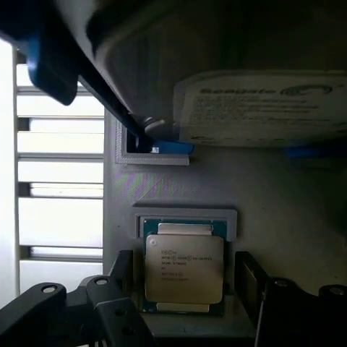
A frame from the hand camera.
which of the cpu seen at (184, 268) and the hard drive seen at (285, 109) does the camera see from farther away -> cpu
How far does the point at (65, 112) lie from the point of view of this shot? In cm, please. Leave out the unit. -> 16.6
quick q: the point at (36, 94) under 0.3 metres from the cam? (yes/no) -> yes
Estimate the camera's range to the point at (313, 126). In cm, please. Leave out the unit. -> 8.5
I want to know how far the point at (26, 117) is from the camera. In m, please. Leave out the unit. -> 0.167
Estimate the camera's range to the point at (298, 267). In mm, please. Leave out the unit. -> 164
